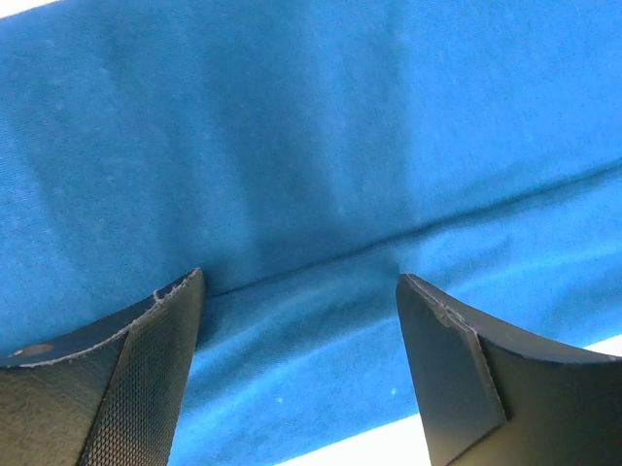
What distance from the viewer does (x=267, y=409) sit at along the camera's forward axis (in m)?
0.172

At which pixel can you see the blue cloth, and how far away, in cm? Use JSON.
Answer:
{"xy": [311, 146], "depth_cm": 14.0}

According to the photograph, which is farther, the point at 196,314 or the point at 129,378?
the point at 196,314

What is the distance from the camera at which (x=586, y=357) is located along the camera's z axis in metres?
0.065

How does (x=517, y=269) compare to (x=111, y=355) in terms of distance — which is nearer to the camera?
(x=111, y=355)

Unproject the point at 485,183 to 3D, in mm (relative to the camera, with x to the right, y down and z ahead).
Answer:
(70, -21, 154)

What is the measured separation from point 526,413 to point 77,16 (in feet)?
0.510

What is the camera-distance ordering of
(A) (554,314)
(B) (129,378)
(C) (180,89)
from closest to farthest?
(B) (129,378), (C) (180,89), (A) (554,314)

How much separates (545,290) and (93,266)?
19.3cm

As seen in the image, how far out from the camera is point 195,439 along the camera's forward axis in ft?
0.559

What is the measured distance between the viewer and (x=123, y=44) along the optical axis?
0.121 metres

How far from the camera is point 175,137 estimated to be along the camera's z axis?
0.435 ft

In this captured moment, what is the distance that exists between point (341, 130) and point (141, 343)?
0.096 metres

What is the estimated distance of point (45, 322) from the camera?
0.146 m

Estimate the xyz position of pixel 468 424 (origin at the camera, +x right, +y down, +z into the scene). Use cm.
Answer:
(3.6, 4.3, 8.7)

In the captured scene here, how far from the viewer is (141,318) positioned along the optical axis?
3.80 inches

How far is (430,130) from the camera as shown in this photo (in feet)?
0.473

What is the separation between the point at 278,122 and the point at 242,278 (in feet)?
0.203
